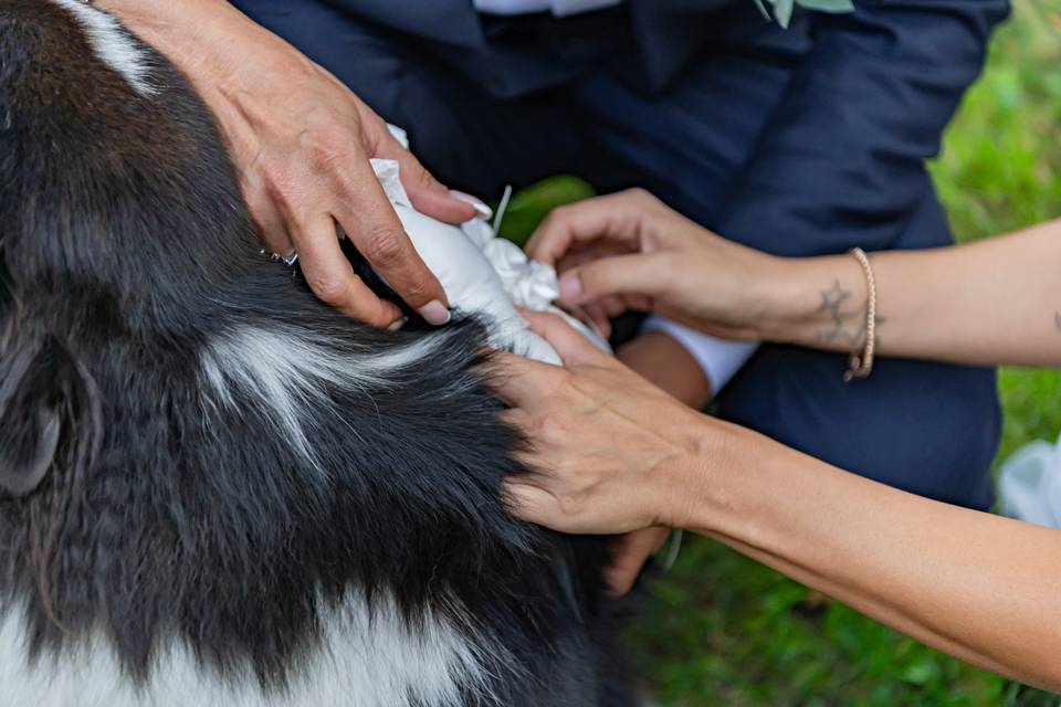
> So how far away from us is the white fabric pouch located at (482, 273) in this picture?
About 86.2 centimeters
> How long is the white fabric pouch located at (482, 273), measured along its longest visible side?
About 15.0 centimeters
